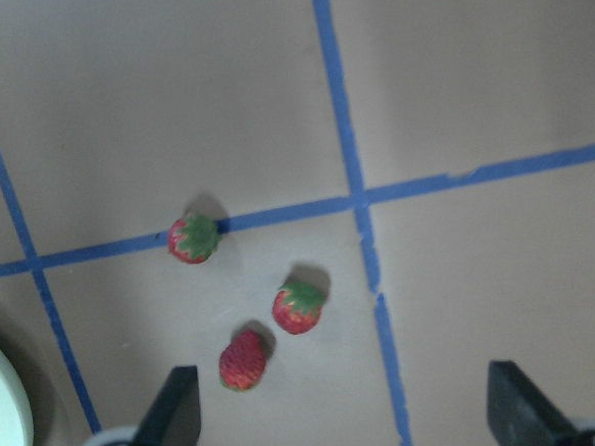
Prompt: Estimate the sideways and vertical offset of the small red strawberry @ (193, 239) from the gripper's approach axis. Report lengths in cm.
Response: left: 8.0 centimetres / up: 2.2 centimetres

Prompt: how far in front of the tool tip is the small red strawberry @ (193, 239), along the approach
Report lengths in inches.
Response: 5.0 inches

